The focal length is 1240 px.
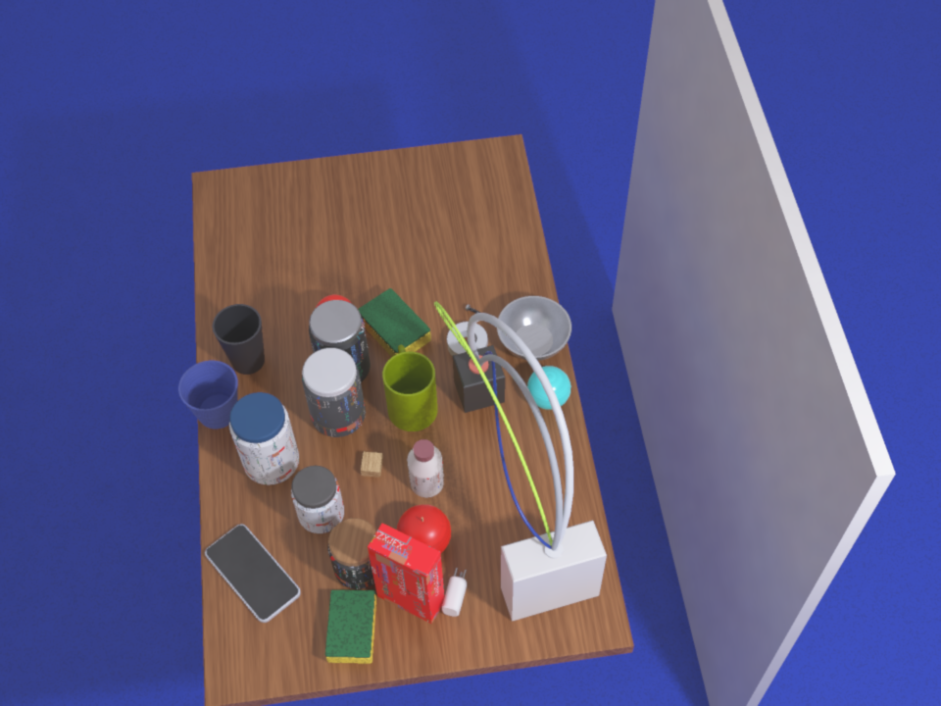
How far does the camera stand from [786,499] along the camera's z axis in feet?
5.443

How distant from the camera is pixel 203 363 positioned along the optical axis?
188.5cm

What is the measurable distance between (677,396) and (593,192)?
867 mm

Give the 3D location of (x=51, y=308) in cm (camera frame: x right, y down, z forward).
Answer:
(-94.8, -10.1, 280.0)

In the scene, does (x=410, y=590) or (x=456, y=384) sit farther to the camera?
(x=456, y=384)

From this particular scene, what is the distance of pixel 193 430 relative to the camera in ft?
8.603

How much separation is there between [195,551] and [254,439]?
81.8cm

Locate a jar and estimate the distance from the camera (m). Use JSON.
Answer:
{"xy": [264, 438], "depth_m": 1.744}

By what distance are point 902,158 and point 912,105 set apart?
0.183 m

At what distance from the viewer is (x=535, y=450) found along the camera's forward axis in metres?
1.883

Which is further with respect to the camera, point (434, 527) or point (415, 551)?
point (434, 527)

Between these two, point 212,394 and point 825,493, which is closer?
point 825,493

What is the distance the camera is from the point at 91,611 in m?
2.408

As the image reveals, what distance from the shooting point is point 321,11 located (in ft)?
10.865

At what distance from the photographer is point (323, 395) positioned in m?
1.797

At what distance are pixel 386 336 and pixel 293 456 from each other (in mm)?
253

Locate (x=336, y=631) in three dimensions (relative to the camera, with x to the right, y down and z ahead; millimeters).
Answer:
(-184, 384, 1703)

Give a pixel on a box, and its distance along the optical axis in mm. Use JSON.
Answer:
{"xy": [407, 573], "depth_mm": 1618}

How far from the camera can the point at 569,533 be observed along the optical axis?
5.414 feet
